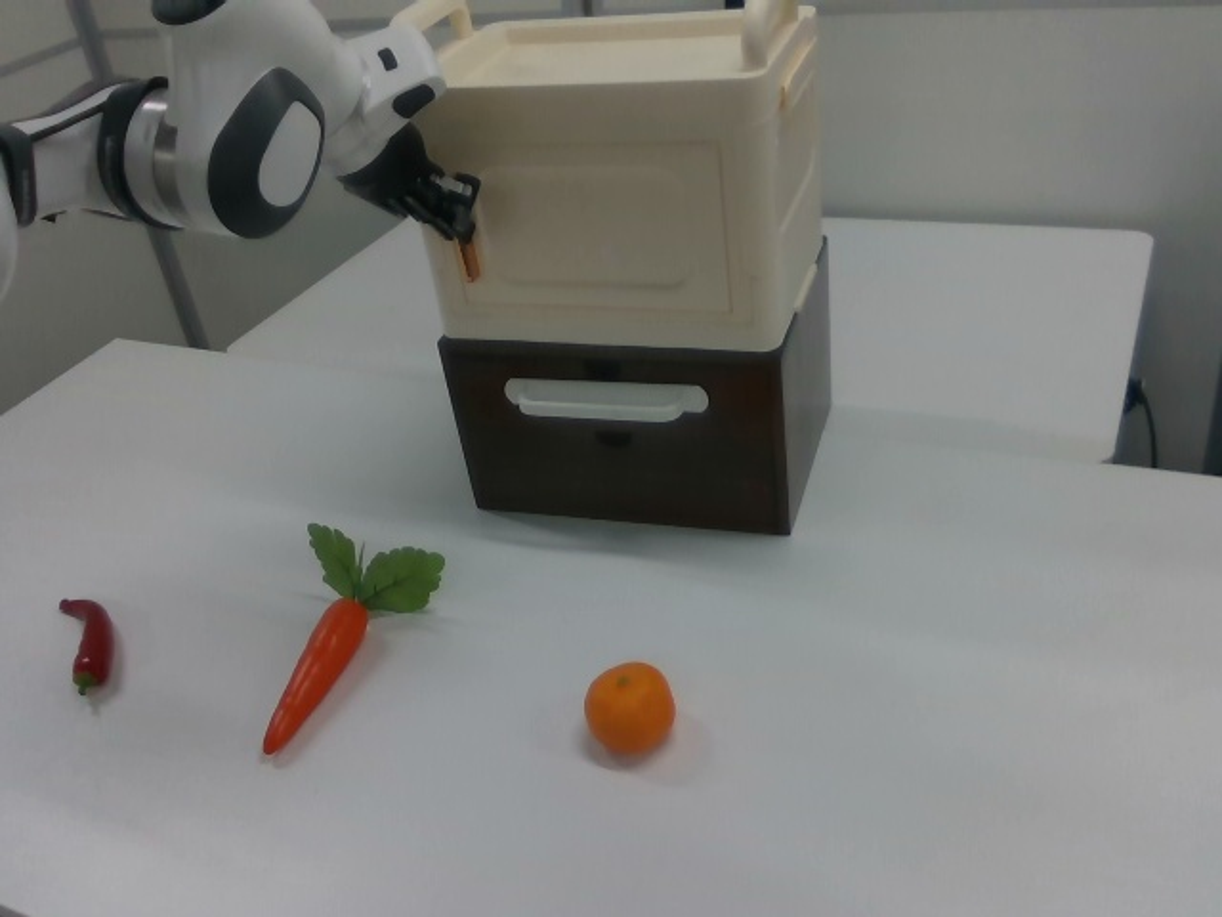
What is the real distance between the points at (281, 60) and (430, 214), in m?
0.240
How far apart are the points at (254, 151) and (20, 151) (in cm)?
14.4
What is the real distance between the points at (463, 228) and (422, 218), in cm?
3.6
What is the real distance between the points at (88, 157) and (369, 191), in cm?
21.5
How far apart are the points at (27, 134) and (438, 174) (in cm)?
31.6
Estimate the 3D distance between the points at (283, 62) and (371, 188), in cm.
15.9
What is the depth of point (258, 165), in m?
0.758
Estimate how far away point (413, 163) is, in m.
0.929
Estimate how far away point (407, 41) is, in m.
0.874
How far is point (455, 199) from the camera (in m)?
0.972
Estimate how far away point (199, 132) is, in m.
0.752
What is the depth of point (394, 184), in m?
0.927
